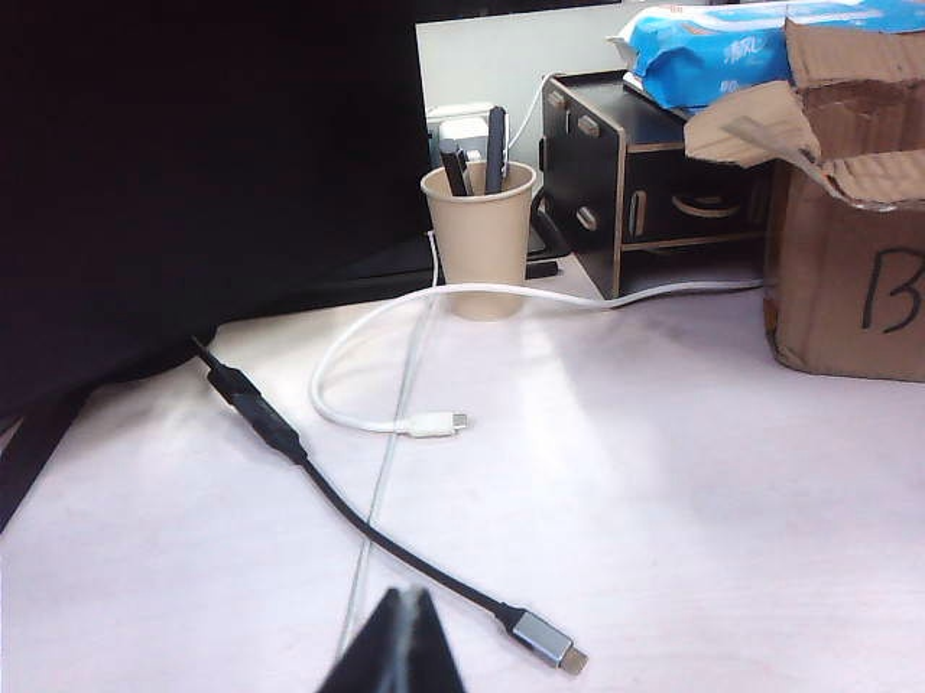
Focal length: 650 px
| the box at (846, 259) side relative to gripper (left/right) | right |
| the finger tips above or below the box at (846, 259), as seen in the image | below |
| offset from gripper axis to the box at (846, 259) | right: 19.4 centimeters and down: 4.3 centimeters |
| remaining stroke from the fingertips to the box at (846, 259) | 25.0 centimeters |
